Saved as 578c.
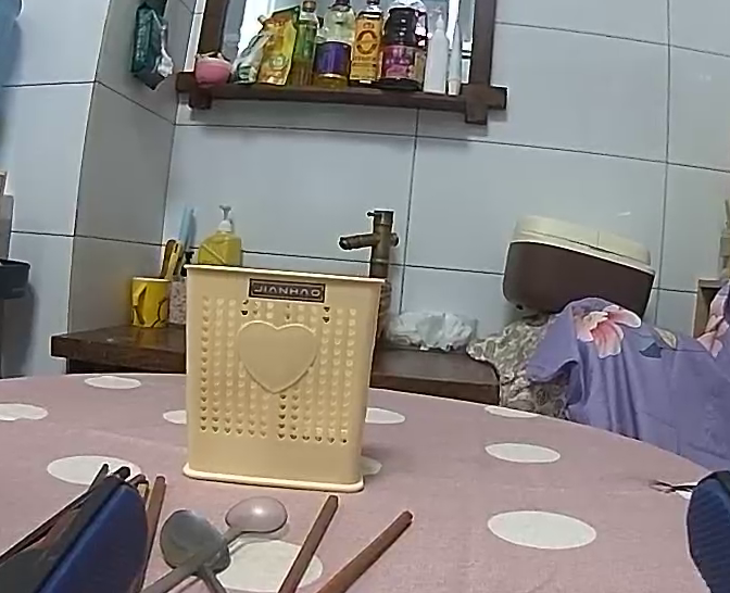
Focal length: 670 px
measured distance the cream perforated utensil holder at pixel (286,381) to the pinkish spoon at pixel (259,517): 0.4 feet
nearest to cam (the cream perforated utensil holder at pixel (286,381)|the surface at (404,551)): the surface at (404,551)
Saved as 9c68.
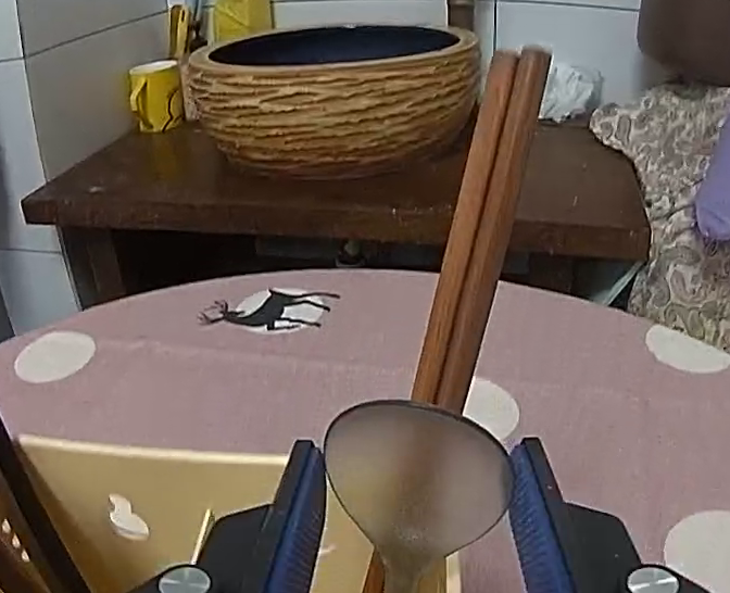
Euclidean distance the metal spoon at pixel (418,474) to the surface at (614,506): 0.9 feet
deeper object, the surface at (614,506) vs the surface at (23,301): the surface at (23,301)
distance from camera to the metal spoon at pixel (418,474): 0.4 feet
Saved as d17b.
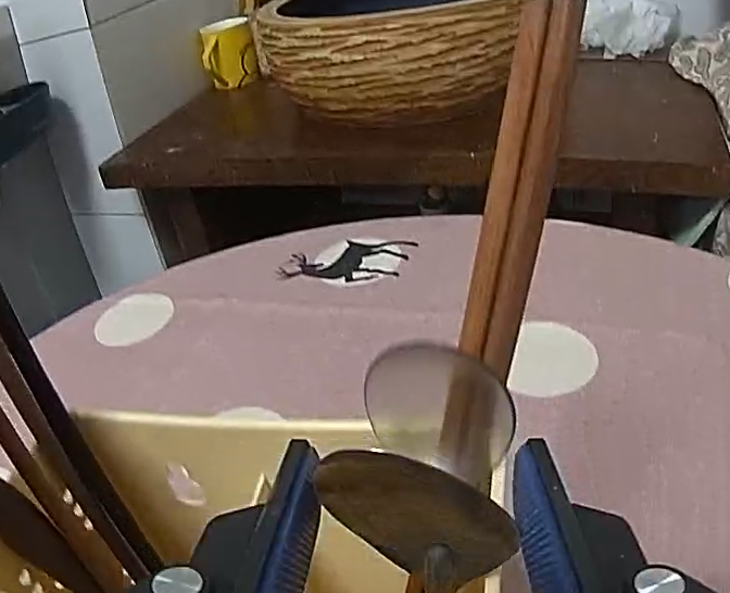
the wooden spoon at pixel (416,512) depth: 0.4 feet
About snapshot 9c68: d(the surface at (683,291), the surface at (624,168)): 0.7 feet
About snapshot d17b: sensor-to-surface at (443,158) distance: 2.3 feet
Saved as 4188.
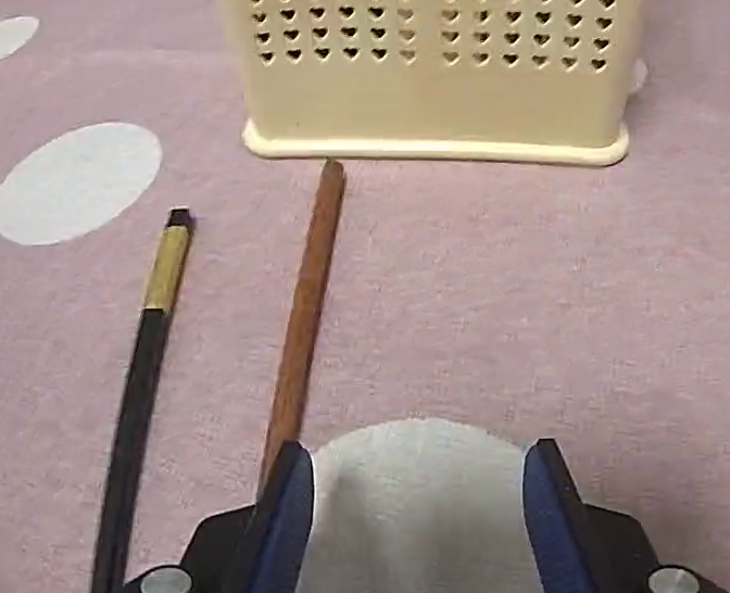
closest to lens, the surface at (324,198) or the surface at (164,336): the surface at (164,336)
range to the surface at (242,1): 0.6 feet
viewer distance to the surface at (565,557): 0.3 feet
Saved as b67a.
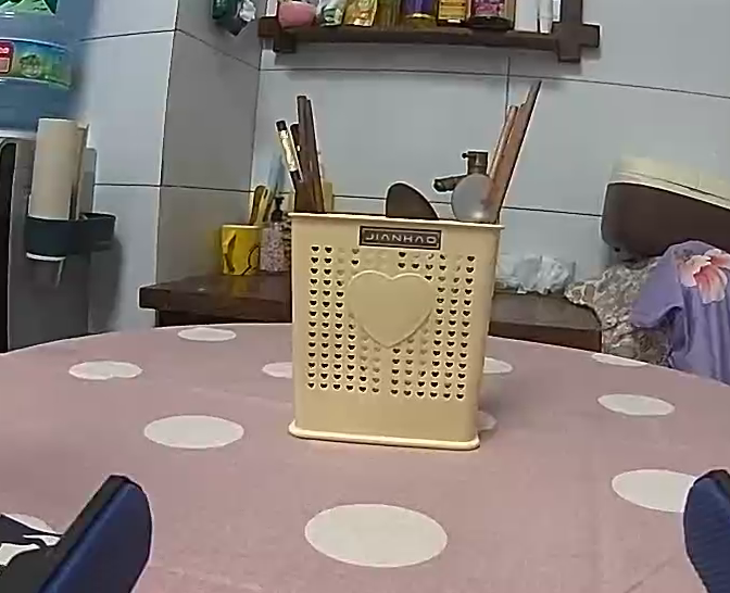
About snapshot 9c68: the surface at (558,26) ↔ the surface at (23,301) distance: 3.3 feet
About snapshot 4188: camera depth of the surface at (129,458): 0.5 feet
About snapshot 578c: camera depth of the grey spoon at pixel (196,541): 1.1 feet
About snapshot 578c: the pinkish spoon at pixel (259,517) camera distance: 1.3 feet
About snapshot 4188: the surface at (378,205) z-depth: 0.7 feet
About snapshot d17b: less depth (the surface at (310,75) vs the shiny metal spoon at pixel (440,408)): the shiny metal spoon at pixel (440,408)
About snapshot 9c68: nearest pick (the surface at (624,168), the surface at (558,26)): the surface at (624,168)
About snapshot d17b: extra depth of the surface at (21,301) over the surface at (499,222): 2.6 feet
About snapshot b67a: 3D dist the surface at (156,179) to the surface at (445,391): 3.1 feet
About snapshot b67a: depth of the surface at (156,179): 4.0 feet
